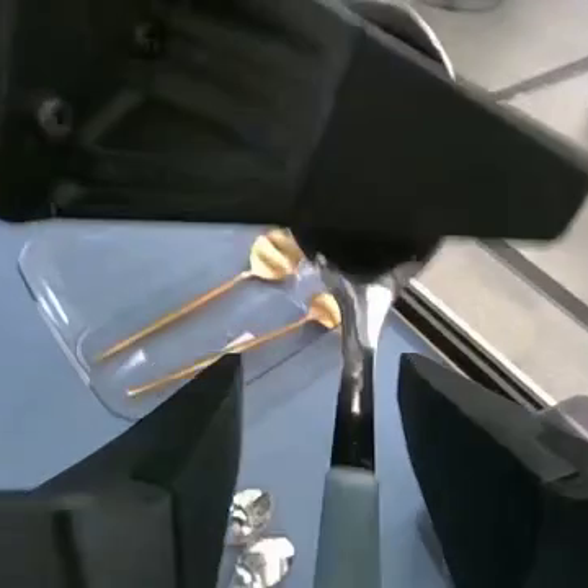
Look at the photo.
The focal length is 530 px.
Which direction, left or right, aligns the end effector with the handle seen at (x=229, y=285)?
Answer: Left!
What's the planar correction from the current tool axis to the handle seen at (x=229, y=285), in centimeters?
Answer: Move 5.9 centimeters left and 10.8 centimeters down.
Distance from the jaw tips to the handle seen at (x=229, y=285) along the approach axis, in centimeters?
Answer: 35.0 centimeters from the fingertips.
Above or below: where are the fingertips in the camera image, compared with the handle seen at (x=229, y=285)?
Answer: In the camera image, the fingertips are below the handle seen at (x=229, y=285).
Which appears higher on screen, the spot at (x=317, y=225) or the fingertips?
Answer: The spot at (x=317, y=225) is higher in the picture.
